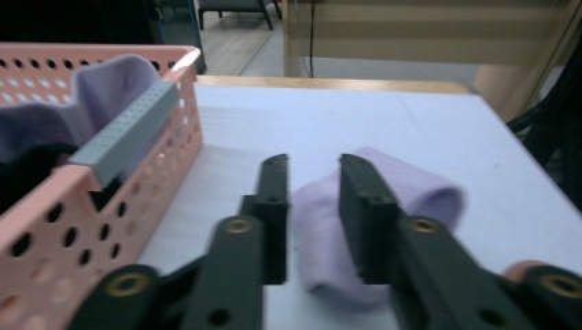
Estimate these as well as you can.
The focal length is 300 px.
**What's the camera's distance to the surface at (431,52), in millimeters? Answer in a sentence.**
The camera sees the surface at (431,52) at a depth of 1405 mm.

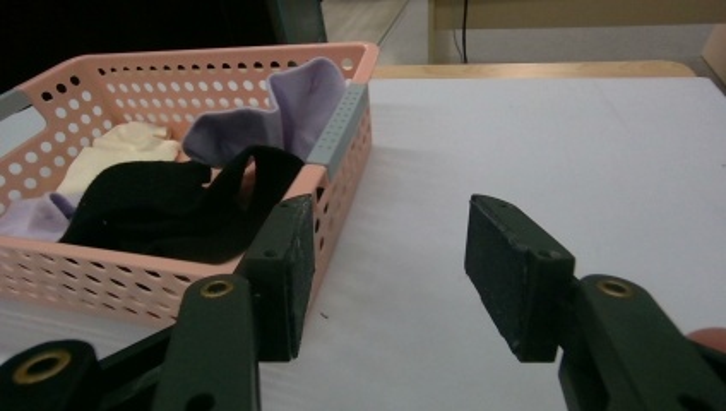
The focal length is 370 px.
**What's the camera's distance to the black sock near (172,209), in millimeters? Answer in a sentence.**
The camera sees the black sock near (172,209) at a depth of 212 mm.

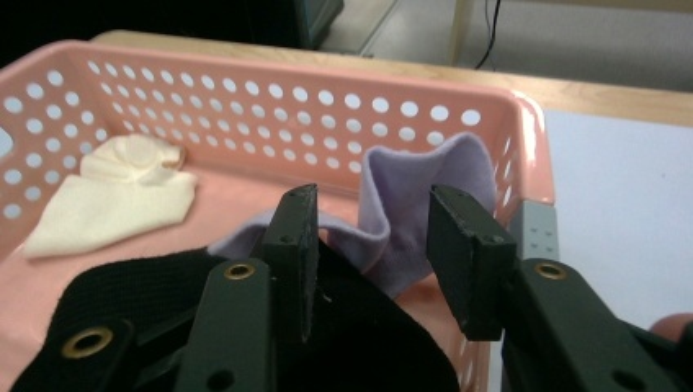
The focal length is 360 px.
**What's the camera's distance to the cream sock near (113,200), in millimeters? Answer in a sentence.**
The camera sees the cream sock near (113,200) at a depth of 226 mm.

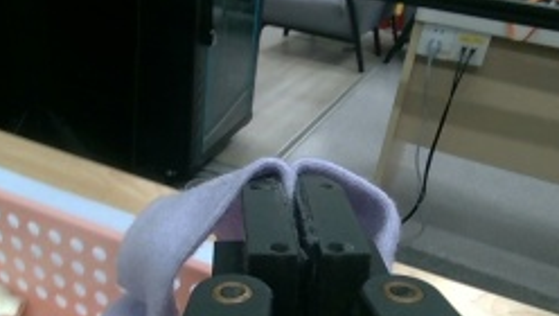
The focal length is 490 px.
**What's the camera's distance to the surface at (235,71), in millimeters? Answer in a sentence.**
The camera sees the surface at (235,71) at a depth of 1915 mm.

